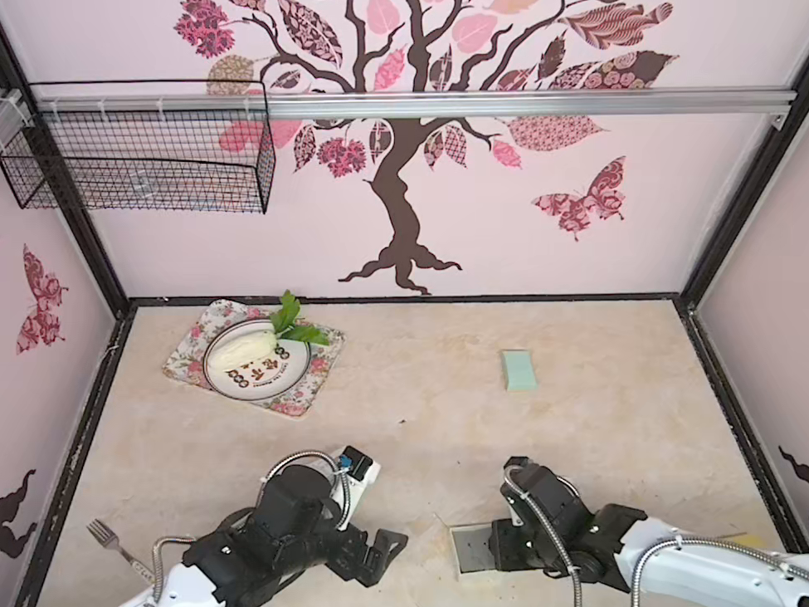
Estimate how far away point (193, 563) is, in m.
0.574
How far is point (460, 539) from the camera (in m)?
0.880
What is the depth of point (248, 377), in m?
1.098
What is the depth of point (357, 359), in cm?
114.3
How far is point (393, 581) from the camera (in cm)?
87.6
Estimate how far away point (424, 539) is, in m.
0.914
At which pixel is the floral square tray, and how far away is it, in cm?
(235, 350), 108.2 cm
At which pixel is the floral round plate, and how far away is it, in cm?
(247, 360), 109.4 cm
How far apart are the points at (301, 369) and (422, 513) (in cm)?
33.8
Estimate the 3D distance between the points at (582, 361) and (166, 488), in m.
0.773
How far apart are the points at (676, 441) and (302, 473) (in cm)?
69.4
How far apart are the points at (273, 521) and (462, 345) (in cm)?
63.1
